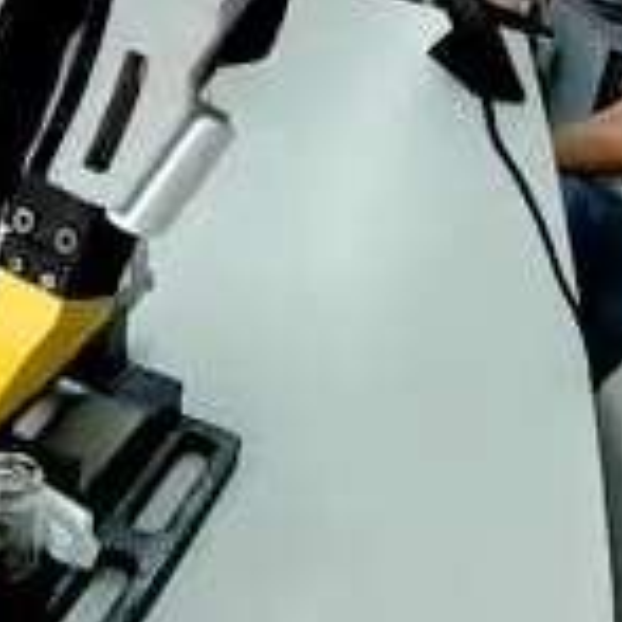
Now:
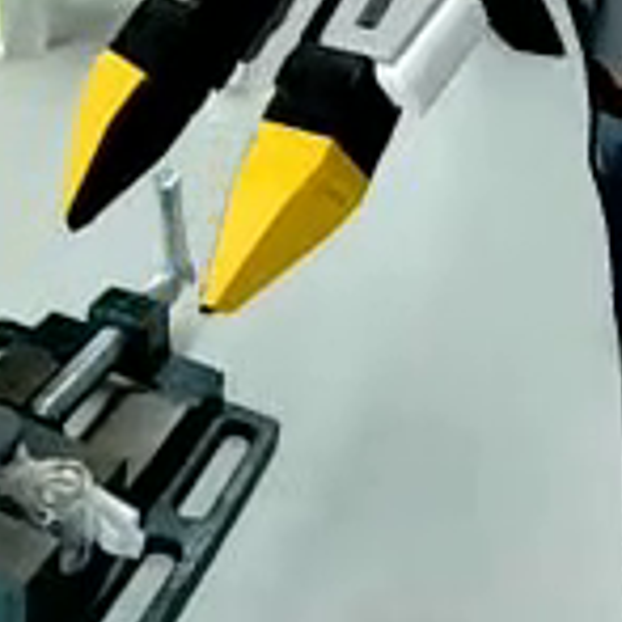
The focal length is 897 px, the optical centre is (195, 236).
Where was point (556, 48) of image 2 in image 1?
[515, 95]
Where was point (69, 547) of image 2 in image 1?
[15, 552]
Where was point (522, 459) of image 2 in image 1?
[495, 482]
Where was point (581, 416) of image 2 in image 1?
[553, 442]
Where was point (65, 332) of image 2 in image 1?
hidden
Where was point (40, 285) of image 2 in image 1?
out of view
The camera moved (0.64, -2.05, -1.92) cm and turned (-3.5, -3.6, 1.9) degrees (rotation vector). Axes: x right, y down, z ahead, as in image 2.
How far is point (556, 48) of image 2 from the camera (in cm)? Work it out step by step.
In image 1: (515, 95)
Lens distortion: too large to triangulate
Depth ≈ 100.8 cm
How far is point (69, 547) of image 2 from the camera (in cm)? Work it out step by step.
In image 1: (15, 552)
Lens distortion: too large to triangulate
Depth ≈ 25.2 cm
